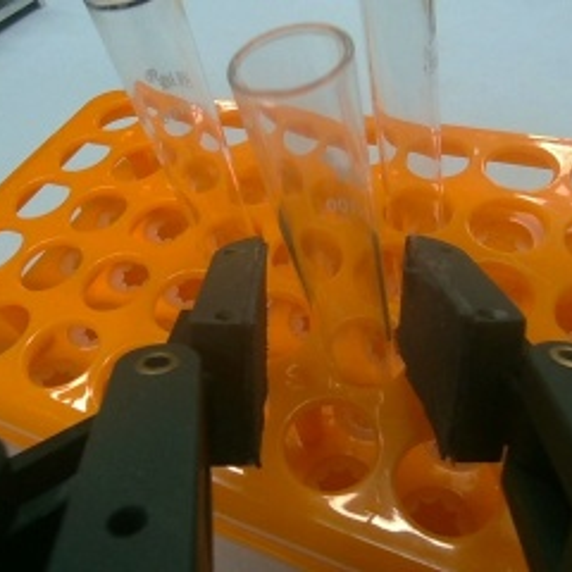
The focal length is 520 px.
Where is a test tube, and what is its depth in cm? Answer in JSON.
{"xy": [144, 32], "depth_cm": 8.5}
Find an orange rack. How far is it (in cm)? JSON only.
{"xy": [53, 284], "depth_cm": 14.0}
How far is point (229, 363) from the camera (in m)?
0.07
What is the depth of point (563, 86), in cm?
24.0
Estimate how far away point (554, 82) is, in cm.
24.3
